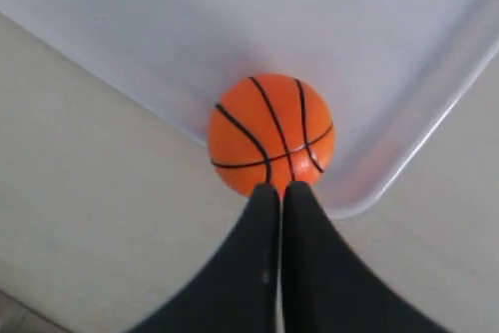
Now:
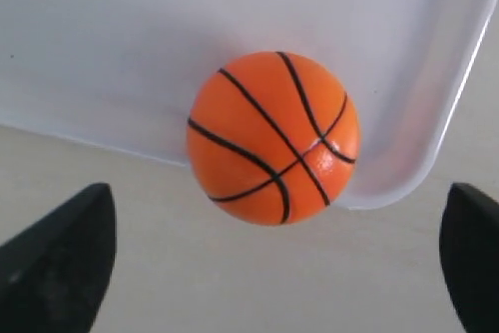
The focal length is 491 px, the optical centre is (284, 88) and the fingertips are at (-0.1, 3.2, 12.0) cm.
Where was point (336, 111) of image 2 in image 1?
[322, 132]
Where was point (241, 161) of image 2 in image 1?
[247, 143]
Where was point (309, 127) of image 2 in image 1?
[301, 136]
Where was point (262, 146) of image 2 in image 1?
[265, 137]
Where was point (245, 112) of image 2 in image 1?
[261, 111]
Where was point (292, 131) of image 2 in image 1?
[289, 134]
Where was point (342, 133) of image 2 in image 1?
[321, 148]
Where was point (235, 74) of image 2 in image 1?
[261, 83]
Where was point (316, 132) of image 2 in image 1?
[304, 140]
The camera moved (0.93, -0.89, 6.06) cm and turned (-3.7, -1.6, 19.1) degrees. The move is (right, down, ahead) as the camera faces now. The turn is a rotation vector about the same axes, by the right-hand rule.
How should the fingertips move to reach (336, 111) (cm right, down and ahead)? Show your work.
Same point in image 1: (322, 132)
Lens distortion: small
With the camera's turn undone = (322, 132) rotated by (3.7, 1.6, -19.1) degrees = (343, 84)
Shift in y = 84 - 111 = -27 px
Pixels from centre = 84 - 88 = -4 px
Depth = (focal length * move down - pixels from centre * move ahead) / shift = (491 * (-0.89) - (-4) * 6.06) / (-27) = (-436.99 - (-24.24)) / (-27) = -412.75 / (-27) = 15.3 cm
Right of the camera = (x - centre x) * depth / focal length = (336 - 284) * 15.3 / 491 = 1.6 cm
Down from the camera = (y - centre y) * depth / focal length = (111 - 88) * 15.3 / 491 = 0.7 cm
Offset = (right, down, depth) - fingertips = (1.6, 0.7, 15.3) - (-0.1, 3.2, 12.0) = (1.7, -2.5, 3.3) cm
Between the fingers? no
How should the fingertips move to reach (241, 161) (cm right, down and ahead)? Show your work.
Same point in image 1: (247, 143)
Lens distortion: small
With the camera's turn undone = (247, 143) rotated by (3.7, 1.6, -19.1) degrees = (275, 118)
Shift in y = 118 - 161 = -43 px
Pixels from centre = 118 - 88 = 30 px
Depth = (focal length * move down - pixels from centre * move ahead) / shift = (491 * (-0.89) - 30 * 6.06) / (-43) = (-436.99 - 181.8) / (-43) = -618.79 / (-43) = 14.4 cm
Right of the camera = (x - centre x) * depth / focal length = (241 - 284) * 14.4 / 491 = -1.3 cm
Down from the camera = (y - centre y) * depth / focal length = (161 - 88) * 14.4 / 491 = 2.1 cm
Offset = (right, down, depth) - fingertips = (-1.3, 2.1, 14.4) - (-0.1, 3.2, 12.0) = (-1.2, -1.1, 2.4) cm
Between the fingers? no
